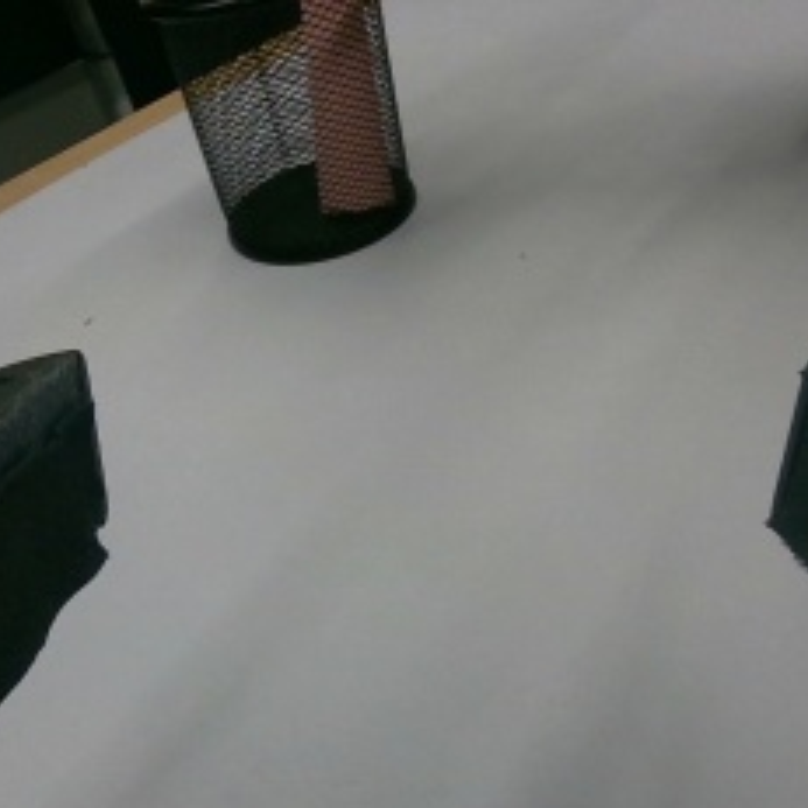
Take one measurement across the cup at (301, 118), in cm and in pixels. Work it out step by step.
True size ≈ 7.8 cm
Opposite edges: (196, 138), (396, 102)
Size in pixels = sqrt((396 - 196)^2 + (138 - 102)^2) = 203 px
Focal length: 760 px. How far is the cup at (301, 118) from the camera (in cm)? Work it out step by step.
Distance from the camera = focal length * true size / size in pixels = 760 * 7.8 / 203 = 29.2 cm
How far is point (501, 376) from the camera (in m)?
0.235
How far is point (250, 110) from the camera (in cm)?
27.7
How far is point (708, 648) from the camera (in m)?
0.157
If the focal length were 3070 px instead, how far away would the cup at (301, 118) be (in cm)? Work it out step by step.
Distance from the camera = focal length * true size / size in pixels = 3070 * 7.8 / 203 = 118.0 cm
